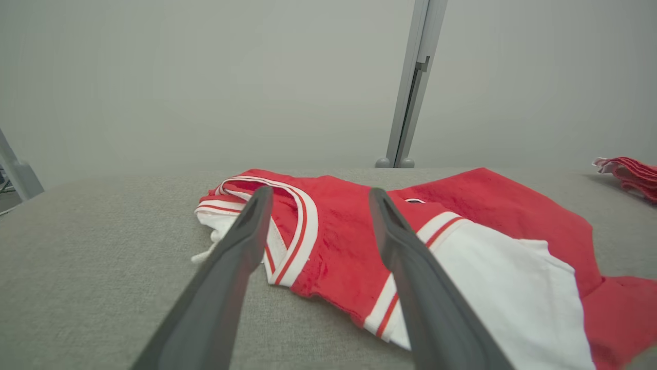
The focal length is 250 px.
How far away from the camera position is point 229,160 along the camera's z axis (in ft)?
2.130

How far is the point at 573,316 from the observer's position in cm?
14.9

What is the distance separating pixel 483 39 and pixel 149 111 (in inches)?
30.61

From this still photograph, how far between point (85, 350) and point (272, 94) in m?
0.521

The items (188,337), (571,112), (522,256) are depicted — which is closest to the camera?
(188,337)

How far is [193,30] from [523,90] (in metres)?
0.782

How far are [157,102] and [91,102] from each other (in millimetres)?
151

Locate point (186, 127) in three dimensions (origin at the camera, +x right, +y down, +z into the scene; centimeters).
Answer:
(-34.2, -12.1, 59.5)

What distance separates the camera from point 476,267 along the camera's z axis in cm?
17.8

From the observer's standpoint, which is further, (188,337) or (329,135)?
(329,135)

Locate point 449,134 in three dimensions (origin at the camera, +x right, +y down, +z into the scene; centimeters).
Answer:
(32.5, -11.6, 67.2)

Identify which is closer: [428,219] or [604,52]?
[428,219]

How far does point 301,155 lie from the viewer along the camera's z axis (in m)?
0.662

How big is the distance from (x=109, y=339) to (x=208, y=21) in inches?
21.41

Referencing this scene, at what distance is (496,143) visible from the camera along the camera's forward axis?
2.284 ft

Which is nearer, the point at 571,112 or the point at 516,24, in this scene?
the point at 516,24

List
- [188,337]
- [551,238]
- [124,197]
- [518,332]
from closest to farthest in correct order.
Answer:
1. [188,337]
2. [518,332]
3. [551,238]
4. [124,197]

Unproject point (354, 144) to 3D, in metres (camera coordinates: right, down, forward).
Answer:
(0.067, -0.087, 0.659)

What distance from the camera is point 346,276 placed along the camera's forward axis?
0.187 metres

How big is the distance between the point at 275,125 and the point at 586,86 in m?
0.820

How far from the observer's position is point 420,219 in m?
0.217

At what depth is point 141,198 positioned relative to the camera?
30.1cm

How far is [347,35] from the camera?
528mm
